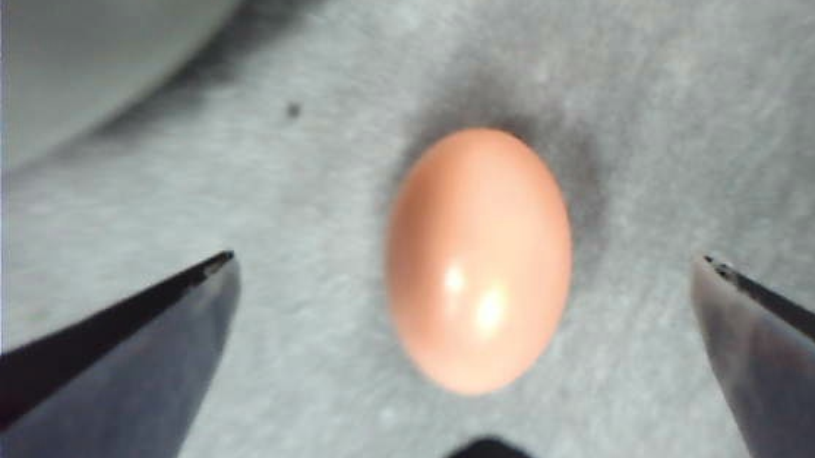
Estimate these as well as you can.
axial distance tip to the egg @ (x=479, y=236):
0.7 cm
